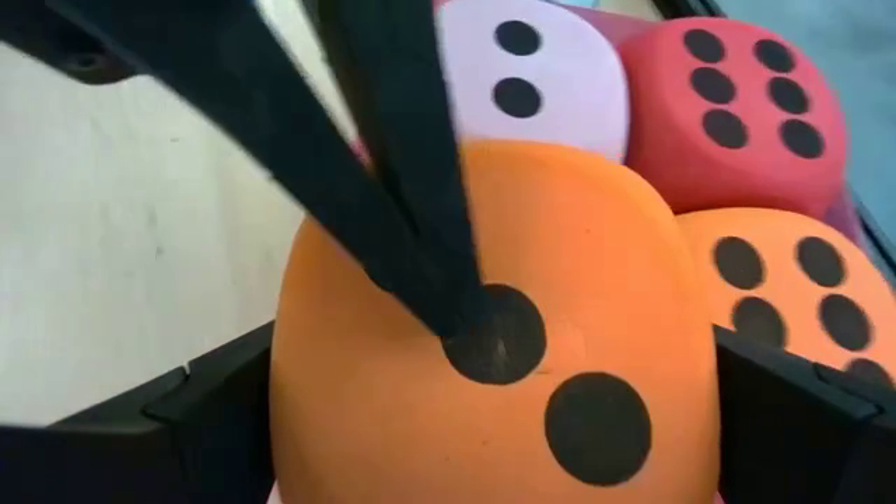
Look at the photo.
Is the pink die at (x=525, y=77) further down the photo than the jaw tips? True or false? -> False.
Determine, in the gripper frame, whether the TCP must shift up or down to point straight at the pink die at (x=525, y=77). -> Up.
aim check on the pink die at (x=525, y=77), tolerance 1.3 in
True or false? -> False.
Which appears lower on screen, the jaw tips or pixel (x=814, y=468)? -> Pixel (x=814, y=468).
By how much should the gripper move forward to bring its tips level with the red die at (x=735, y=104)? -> Approximately 7.3 cm.
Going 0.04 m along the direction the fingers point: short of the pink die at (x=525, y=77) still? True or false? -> True.
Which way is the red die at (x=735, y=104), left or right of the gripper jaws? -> Right.
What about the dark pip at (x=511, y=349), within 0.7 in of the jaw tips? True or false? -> False.
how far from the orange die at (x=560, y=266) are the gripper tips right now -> Approximately 3.6 cm.
